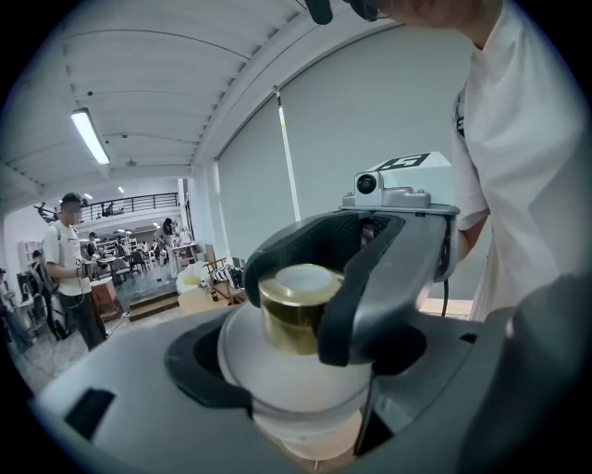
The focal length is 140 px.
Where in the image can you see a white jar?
(277, 360)

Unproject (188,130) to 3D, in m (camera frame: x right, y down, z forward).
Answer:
(-1.736, -1.646, 1.574)

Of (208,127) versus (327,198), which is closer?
(327,198)

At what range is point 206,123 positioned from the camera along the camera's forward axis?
5.191 feet

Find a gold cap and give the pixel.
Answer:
(293, 310)

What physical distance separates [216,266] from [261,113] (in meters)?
2.255

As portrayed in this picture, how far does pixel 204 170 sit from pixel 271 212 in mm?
1836

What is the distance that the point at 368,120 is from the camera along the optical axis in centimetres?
69.8

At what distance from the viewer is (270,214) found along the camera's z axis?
4.763 feet

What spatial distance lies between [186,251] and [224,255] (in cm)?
153.4

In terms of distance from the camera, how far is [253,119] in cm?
137.2

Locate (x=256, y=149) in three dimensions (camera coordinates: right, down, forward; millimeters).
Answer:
(-467, -972, 1423)

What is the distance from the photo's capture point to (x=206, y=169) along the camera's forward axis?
2.129m

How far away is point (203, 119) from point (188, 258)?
2.986 metres

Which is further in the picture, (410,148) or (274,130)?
(274,130)

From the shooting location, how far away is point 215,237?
91.18 inches

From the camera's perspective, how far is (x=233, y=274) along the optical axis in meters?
1.527

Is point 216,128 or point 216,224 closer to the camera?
point 216,128

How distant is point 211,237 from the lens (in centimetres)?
242.5
